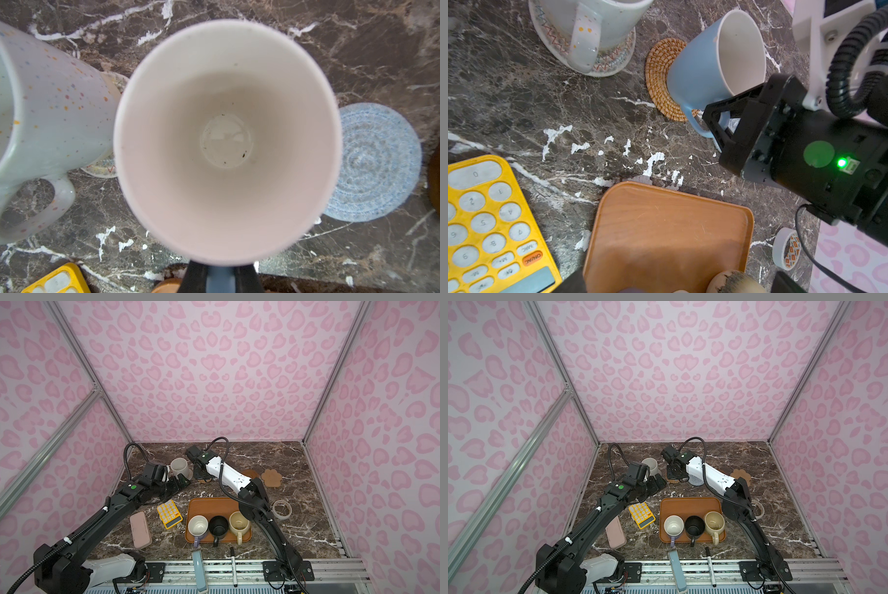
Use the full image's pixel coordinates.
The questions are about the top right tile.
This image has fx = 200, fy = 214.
Tell me how the hand must move, in its own frame, to be at the beige woven coaster @ <612, 60>. Give it in mm. Count left and down and forward as positive.
72, -92, 199
Which side of the fingers is the light blue mug @ <704, 74> on, and how far over in mm? Count left as positive.
-31
